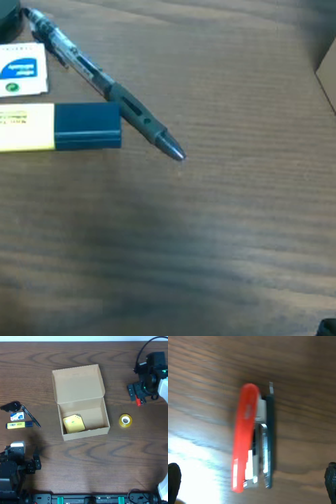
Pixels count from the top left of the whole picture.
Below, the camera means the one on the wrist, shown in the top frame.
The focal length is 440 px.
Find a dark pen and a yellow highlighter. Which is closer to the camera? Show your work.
Dark pen: at (103, 83), depth: about 24.2 cm
Yellow highlighter: at (2, 128), depth: about 21.5 cm
Comparison: 21.5 < 24.2
Closer to the camera: yellow highlighter
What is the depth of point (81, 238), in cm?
20.3
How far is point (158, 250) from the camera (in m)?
0.201
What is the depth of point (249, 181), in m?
0.221
